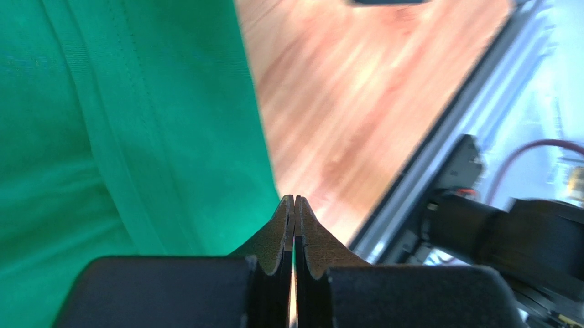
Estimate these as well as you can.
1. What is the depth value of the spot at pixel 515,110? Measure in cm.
39.3
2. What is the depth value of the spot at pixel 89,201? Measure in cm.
15.4
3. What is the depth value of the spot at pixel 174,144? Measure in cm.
17.0
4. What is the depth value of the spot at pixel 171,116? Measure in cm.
16.6
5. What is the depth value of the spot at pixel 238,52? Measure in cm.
17.9
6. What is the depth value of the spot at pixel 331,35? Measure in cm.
21.5
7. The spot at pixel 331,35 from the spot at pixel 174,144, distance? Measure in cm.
13.4
